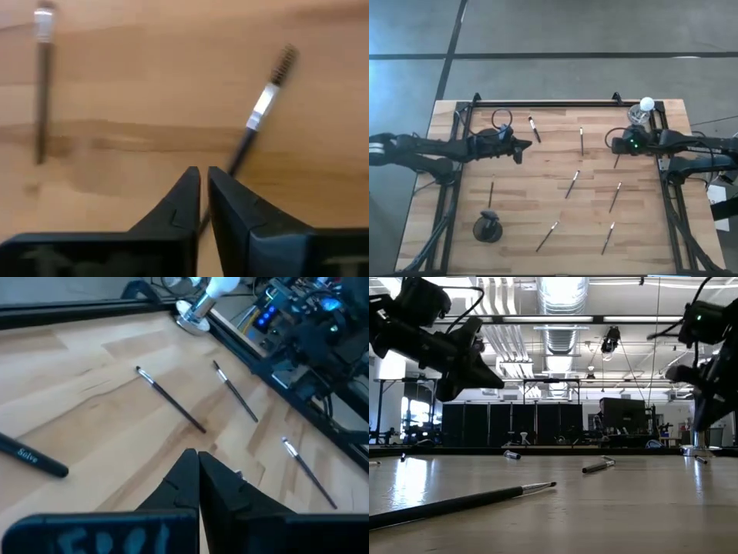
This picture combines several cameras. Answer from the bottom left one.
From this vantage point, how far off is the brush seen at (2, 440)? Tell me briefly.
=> Roughly 197 millimeters from the viewpoint.
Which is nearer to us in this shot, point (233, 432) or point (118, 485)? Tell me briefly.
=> Looks like point (118, 485).
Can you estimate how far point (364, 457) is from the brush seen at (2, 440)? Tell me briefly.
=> Roughly 690 millimeters.
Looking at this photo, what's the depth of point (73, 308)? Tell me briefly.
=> The depth is 359 millimeters.
